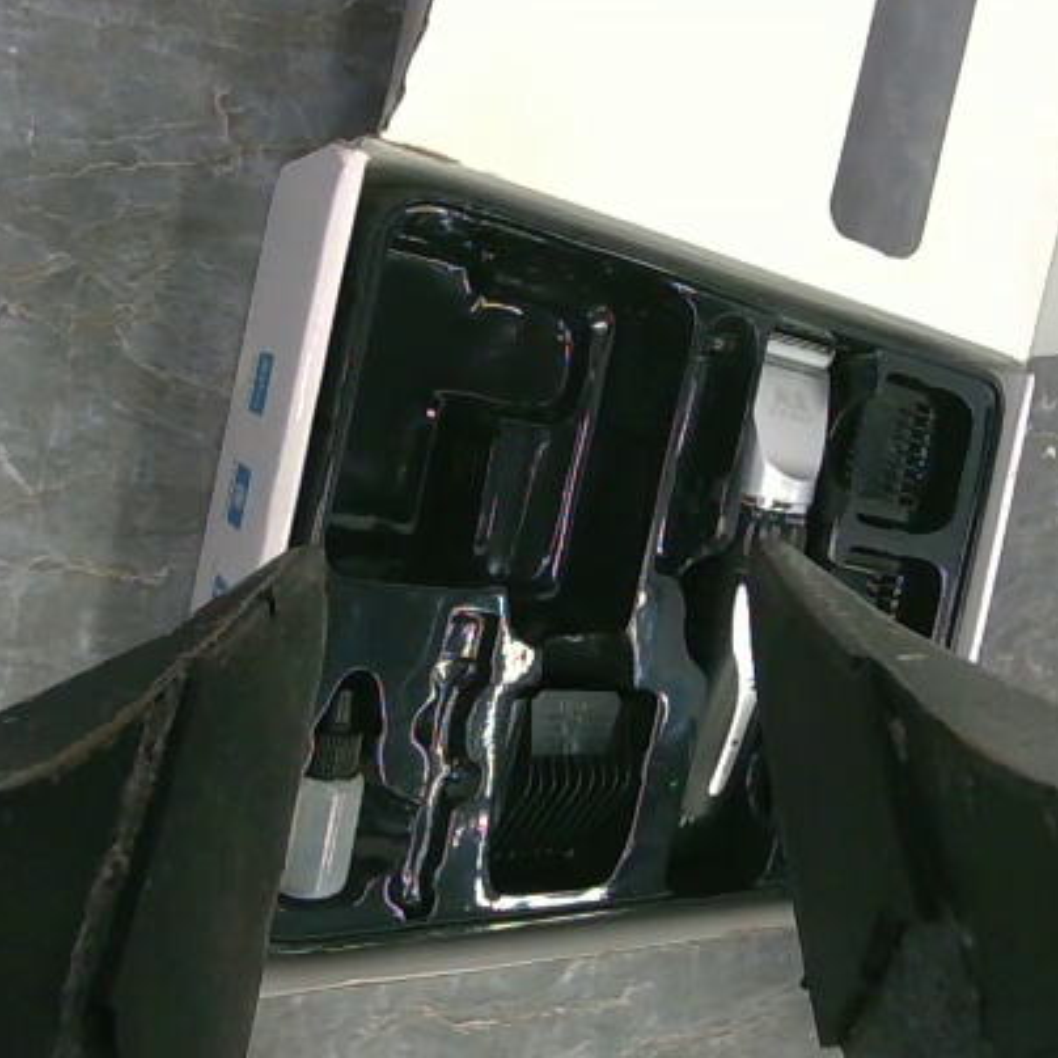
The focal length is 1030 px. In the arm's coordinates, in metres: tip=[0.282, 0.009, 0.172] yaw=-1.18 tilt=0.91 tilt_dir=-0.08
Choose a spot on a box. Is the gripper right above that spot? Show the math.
Box: pixel (902, 69)
Spot straight below the gripper: (310, 474)
Error right in the image ≈ 0.189 m
Error up in the image ≈ 0.114 m
Image right, in the arm's axes = (cos(yaw), sin(yaw)) = (cos(-1.18), sin(-1.18)) = (0.381, -0.925)
Image up, in the arm's axes = (-sin(yaw), cos(yaw)) = (0.925, 0.381)
Move = error right × image right + error up × image up = 0.189 × (0.381, -0.925) + 0.114 × (0.925, 0.381) = (0.177, -0.131) m
Goal = tip + move = (0.282, 0.009) + (0.177, -0.131) = (0.459, -0.122) m
Length of the move = √(0.177² + (-0.131)²) = 0.220 m
Lined up (within 0.02 m)? 0.220 ≥ 0.02, so no
